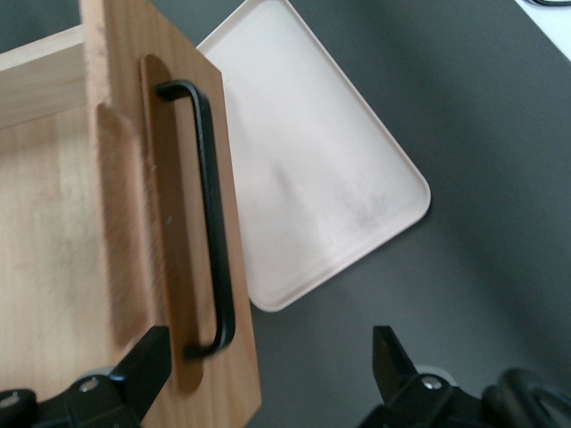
Expressed in the hand's own frame, the displacement to the white tray at (327, 186) is 0.057 metres right, 0.051 metres up and 0.301 metres forward.
Along the tool axis, the handle at (175, 89) sits beyond the tool tip by 0.060 metres.
Relative to the end effector, the handle at (175, 89) falls on the left.
